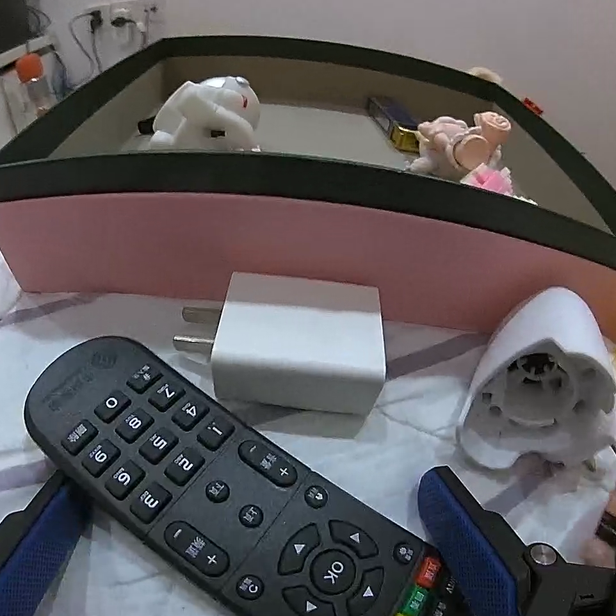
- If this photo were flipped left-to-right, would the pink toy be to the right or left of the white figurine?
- left
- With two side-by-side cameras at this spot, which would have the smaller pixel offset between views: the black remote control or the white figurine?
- the white figurine
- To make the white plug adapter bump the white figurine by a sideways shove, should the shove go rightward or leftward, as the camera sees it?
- leftward
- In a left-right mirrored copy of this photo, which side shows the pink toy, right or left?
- left
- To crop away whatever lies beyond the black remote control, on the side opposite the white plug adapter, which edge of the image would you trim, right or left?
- left
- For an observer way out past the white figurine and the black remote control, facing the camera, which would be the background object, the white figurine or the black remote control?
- the black remote control
